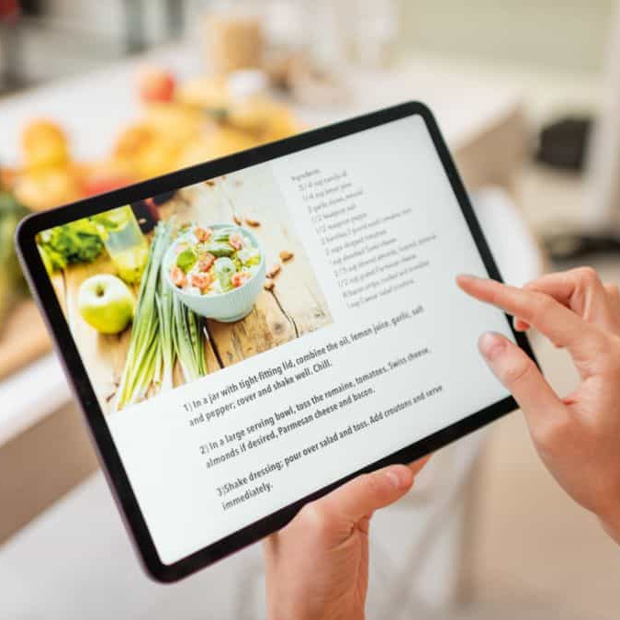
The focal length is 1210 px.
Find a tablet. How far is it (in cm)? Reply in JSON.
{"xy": [270, 326], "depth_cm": 62.0}
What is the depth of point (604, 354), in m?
0.61
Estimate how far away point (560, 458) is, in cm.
60.8
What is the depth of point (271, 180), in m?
0.63
